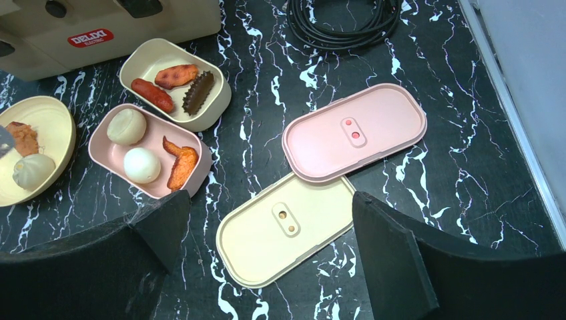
A card covers exactly one half of the image, left or right. Which half must it be if the white egg located at [142, 165] is hidden?
Answer:
Left.
If we cropped this photo down to only its left half, would the white egg located at [142, 165] still be in it?
Answer:
Yes.
